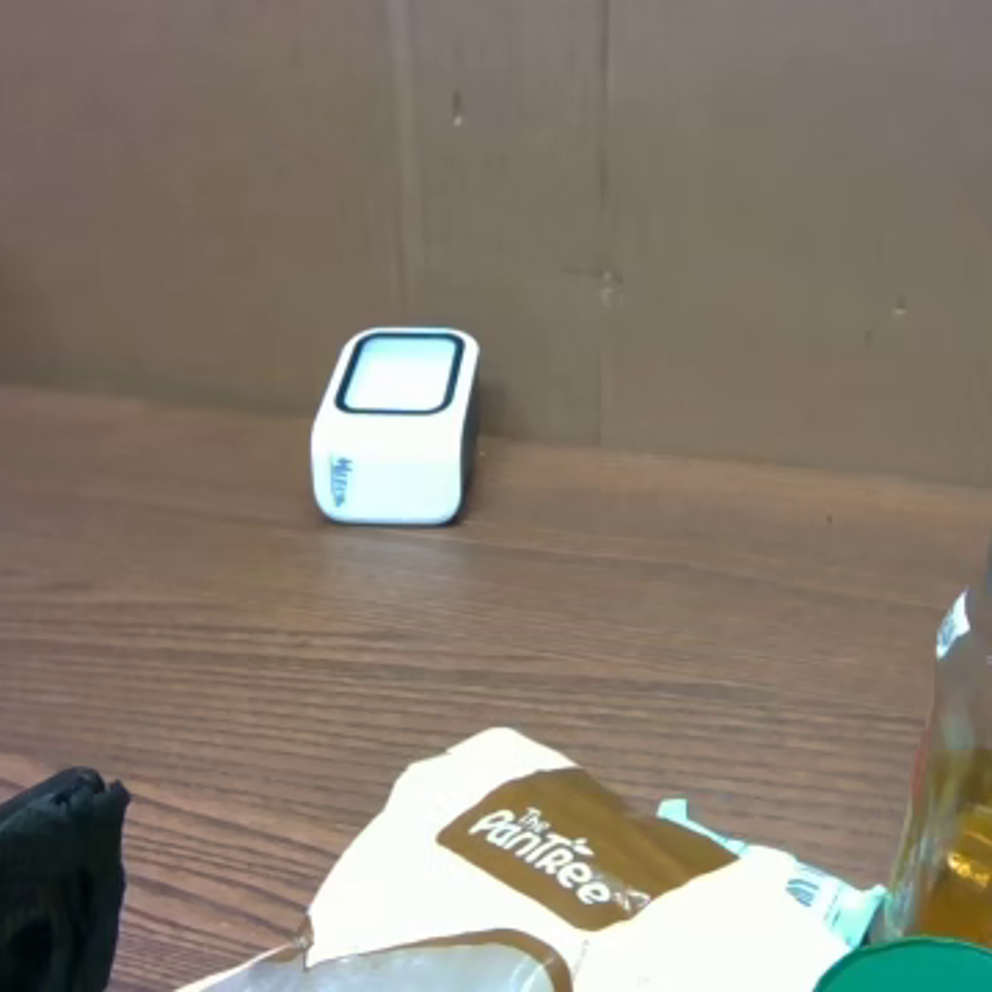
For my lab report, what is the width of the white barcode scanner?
around 9.4 cm
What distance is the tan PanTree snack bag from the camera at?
around 24.1 cm
